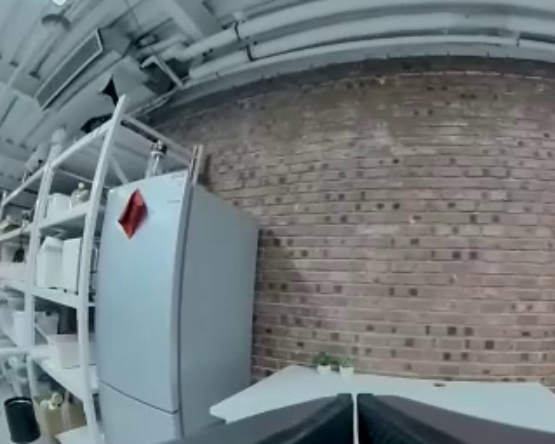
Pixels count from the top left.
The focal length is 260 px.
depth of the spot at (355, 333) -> Approximately 109.7 cm
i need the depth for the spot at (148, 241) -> Approximately 95.7 cm
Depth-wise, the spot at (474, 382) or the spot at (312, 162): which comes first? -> The spot at (474, 382)
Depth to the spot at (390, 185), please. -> Approximately 119.8 cm
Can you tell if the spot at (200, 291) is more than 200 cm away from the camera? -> No
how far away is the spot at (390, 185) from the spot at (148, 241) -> Approximately 106.4 cm
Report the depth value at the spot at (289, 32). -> Approximately 146.7 cm
